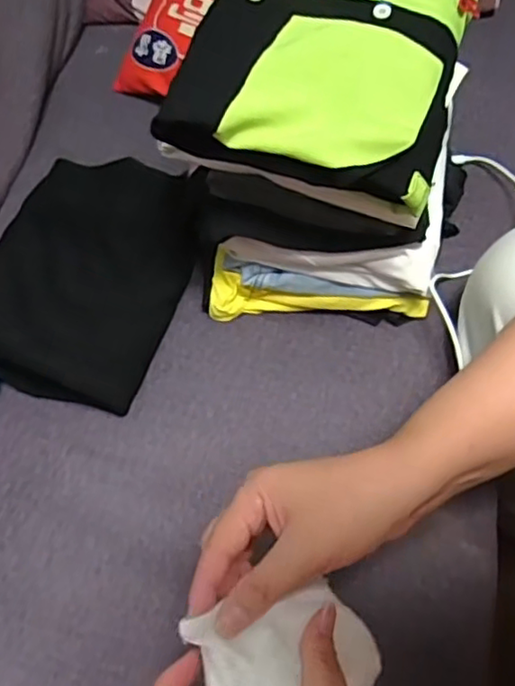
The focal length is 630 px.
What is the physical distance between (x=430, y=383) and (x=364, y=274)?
12.1 cm

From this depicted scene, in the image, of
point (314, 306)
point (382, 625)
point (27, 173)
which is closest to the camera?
point (382, 625)

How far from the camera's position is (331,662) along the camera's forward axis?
1.095 feet

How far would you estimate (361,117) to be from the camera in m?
0.460

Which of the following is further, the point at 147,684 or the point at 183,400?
the point at 183,400

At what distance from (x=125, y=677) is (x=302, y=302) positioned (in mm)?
360

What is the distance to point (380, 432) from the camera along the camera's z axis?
0.554 meters

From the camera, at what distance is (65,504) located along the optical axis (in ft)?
1.854

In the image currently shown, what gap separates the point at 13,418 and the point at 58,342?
0.280 feet

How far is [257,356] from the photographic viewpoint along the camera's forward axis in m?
0.615

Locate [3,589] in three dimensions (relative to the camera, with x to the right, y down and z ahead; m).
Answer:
(-0.206, 0.201, 0.527)

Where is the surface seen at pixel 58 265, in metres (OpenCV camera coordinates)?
(-0.205, -0.081, 0.664)

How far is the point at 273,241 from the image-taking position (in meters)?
0.564

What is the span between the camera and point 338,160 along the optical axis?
1.492ft

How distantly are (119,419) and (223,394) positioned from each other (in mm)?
103

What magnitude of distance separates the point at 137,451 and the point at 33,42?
1.901ft

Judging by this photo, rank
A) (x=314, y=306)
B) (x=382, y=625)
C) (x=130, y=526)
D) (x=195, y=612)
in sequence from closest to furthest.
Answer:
(x=195, y=612) → (x=382, y=625) → (x=130, y=526) → (x=314, y=306)

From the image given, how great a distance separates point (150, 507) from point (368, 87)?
392 millimetres

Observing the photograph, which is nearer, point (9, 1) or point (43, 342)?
point (43, 342)

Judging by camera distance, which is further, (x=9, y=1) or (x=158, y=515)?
(x=9, y=1)

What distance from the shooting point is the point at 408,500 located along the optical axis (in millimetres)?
343

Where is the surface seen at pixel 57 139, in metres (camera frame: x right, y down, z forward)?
(-0.257, -0.263, 0.827)

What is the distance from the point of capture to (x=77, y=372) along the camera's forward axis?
1.932 ft
